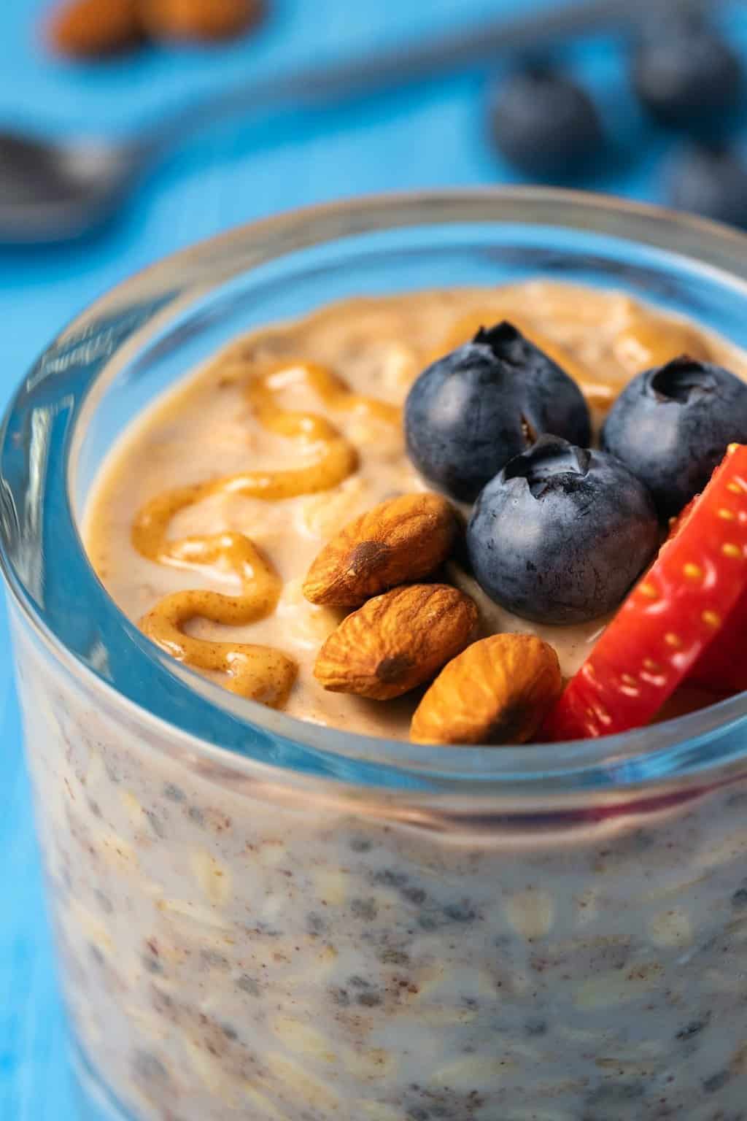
The blueberry located at <561, 533> is approximately 2 cm in width.
The blueberry located at <561, 533> sits 21 cm from the camera.
The blueberry located at <561, 533> and the almond located at <397, 641> are 2 cm apart.
